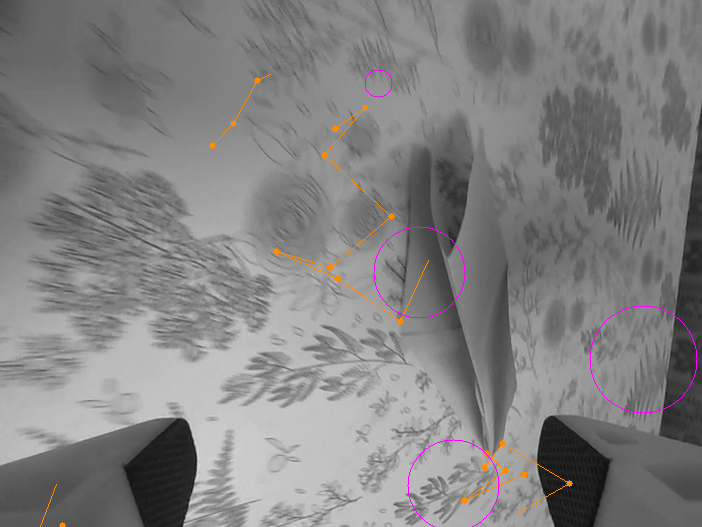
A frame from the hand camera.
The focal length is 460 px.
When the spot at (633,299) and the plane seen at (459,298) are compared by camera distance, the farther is the spot at (633,299).
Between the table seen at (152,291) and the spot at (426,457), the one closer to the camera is the table seen at (152,291).
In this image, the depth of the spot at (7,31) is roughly 12.8 centimeters.
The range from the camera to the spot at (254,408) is 19.0 centimeters.
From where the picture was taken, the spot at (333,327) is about 21.4 centimeters away.
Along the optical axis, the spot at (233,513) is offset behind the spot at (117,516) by 12.1 centimeters.
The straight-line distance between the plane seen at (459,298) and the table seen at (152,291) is 15.4 centimeters.
